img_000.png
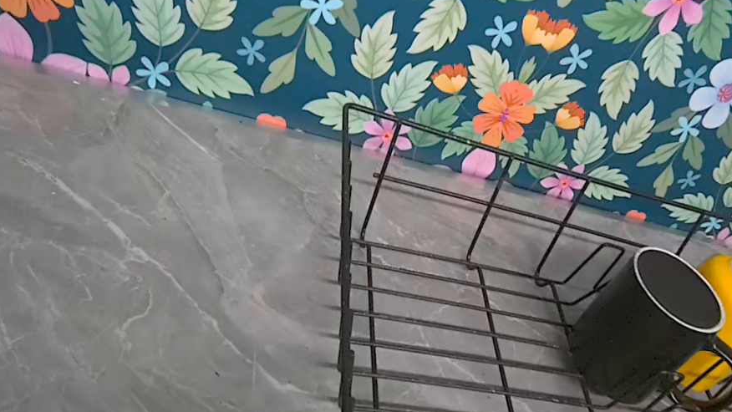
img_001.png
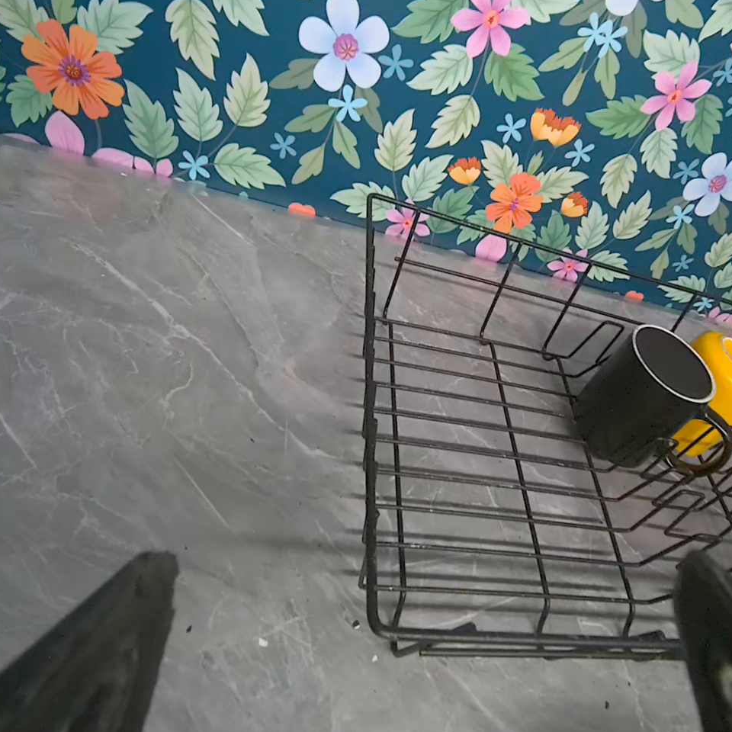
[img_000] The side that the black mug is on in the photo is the right.
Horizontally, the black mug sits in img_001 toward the right.
